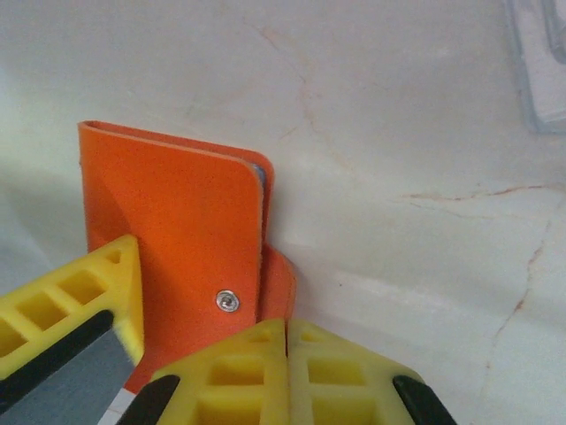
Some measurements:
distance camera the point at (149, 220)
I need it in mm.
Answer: 116
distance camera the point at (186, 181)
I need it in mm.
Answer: 107
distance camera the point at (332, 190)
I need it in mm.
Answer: 107
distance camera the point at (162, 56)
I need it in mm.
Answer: 112
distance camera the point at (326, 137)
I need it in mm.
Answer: 103
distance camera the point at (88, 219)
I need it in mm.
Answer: 126
